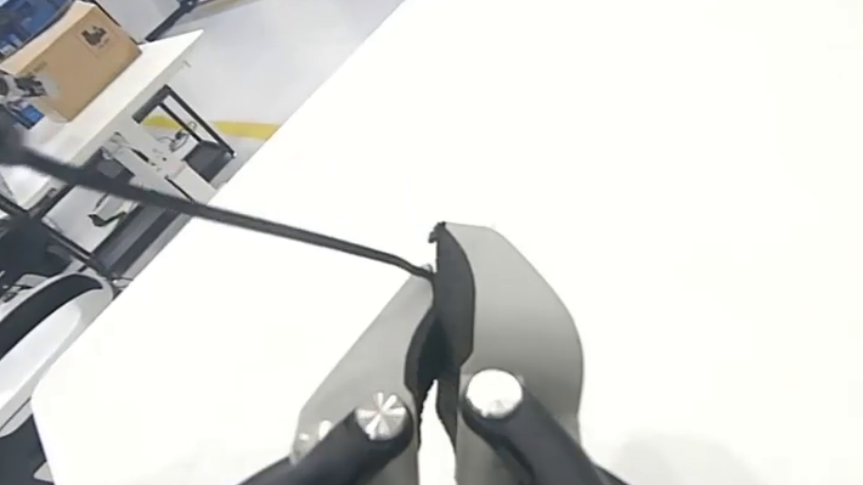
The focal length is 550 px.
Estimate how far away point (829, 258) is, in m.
0.21
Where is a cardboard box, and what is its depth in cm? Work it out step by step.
Pixel: (67, 56)
Edges: (43, 85), (112, 20)
Size in pixels = √((112 − 43)² + (85 − 20)²) = 95 px
Real size ≈ 27.7 cm
Distance = focal length × real size ÷ size in pixels = 550 × 27.7 ÷ 95 = 160.4 cm
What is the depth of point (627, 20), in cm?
36.6
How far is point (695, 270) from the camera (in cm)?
23.3
